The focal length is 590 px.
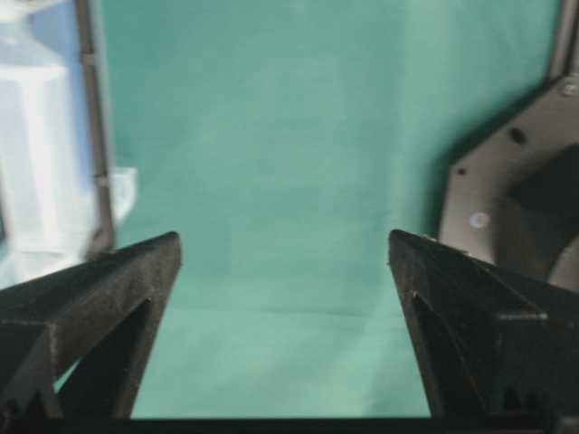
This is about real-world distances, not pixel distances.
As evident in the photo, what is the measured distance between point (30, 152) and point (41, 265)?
4.8cm

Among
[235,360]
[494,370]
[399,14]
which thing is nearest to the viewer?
[494,370]

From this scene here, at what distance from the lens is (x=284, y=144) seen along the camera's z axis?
0.392 metres

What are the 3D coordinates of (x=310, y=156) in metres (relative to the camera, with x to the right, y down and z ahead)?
(0.017, -0.046, 0.396)

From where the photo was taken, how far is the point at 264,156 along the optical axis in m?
0.396

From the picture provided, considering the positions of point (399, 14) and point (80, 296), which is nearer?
point (80, 296)

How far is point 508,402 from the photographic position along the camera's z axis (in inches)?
3.79

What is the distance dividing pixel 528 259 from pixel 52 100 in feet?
1.025

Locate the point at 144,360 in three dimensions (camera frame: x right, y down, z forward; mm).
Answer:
(-33, 32, 139)

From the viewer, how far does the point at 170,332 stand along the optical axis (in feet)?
1.496

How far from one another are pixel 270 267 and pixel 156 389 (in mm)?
148

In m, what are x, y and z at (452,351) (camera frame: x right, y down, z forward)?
(0.036, 0.027, 0.125)

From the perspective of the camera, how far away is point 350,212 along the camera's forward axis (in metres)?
0.413

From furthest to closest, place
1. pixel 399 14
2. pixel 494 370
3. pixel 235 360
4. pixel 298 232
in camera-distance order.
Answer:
1. pixel 235 360
2. pixel 298 232
3. pixel 399 14
4. pixel 494 370

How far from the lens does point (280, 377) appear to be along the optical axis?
475 mm

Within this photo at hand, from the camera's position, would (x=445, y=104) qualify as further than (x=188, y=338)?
No

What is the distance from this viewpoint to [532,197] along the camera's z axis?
1.229 ft

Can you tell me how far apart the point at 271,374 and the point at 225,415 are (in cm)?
5.8

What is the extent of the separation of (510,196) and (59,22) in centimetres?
28.0

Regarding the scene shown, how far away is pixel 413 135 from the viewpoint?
1.274 feet

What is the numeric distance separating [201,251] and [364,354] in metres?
0.153

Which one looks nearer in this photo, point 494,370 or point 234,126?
point 494,370

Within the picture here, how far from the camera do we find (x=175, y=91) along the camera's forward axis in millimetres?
376
